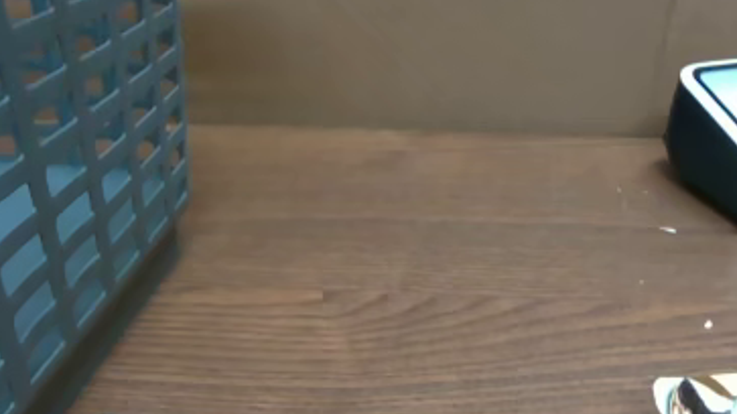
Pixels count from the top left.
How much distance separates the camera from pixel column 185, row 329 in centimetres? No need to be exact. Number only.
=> 38
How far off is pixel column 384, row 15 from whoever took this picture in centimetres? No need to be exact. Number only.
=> 58
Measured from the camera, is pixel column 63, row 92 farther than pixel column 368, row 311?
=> No
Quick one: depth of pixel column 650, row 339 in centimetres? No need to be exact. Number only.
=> 35
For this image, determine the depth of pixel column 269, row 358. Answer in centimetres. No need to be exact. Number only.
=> 36
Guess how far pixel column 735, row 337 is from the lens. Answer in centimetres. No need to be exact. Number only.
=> 35
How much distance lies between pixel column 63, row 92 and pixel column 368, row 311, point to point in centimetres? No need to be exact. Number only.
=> 19
